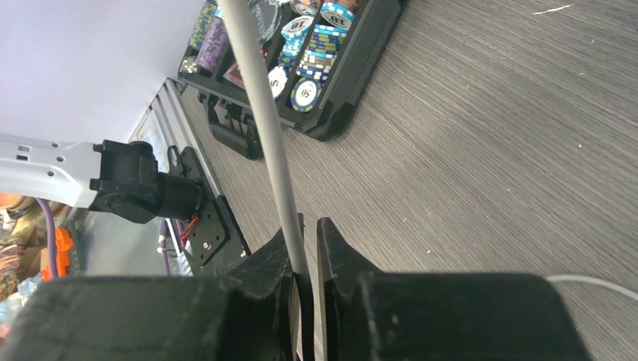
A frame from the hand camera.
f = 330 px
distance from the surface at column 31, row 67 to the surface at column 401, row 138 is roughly 62.3cm
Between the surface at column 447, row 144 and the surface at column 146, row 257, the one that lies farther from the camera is the surface at column 146, row 257.
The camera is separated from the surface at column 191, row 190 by 46.3cm.
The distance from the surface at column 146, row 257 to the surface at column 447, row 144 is 51.9cm.
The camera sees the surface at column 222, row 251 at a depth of 43.3cm.
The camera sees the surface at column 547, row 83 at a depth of 24.6cm.
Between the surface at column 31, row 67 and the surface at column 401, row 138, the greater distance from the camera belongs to the surface at column 31, row 67.
